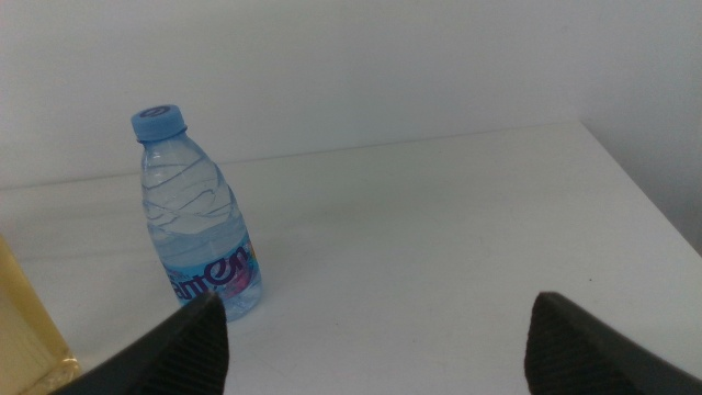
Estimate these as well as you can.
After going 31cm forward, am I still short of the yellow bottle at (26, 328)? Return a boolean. false
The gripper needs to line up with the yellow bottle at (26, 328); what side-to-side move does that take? 218mm to the left
